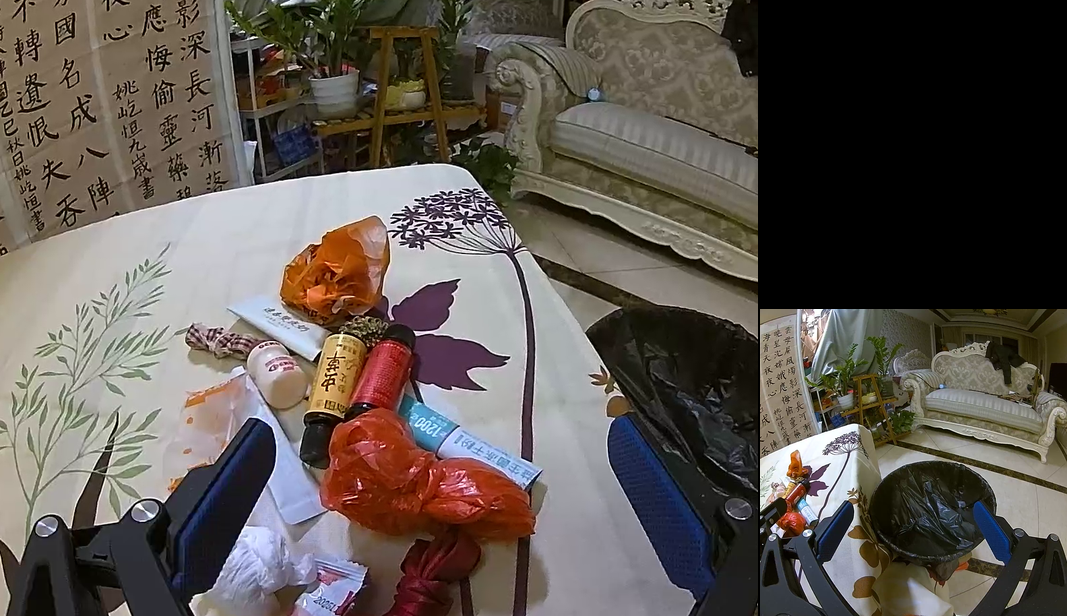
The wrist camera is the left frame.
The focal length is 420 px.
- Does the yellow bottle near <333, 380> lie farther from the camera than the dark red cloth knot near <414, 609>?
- Yes.
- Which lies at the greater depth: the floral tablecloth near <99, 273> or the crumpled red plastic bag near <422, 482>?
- The floral tablecloth.
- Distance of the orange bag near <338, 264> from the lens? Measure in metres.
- 0.23 metres.
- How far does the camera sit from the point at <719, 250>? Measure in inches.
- 44 inches.
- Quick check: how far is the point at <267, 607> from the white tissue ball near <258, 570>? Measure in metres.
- 0.02 metres.
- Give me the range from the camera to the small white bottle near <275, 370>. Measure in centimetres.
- 21 centimetres.
